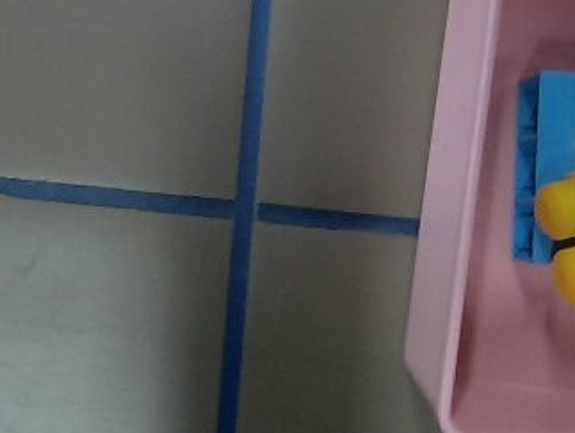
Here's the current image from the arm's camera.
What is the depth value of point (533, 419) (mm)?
about 373 mm

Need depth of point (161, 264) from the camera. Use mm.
about 420 mm

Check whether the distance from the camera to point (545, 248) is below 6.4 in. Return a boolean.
false

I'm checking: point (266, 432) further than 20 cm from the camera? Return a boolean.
true

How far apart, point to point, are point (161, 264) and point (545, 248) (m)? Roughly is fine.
about 0.19 m

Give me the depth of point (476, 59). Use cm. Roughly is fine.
about 34 cm

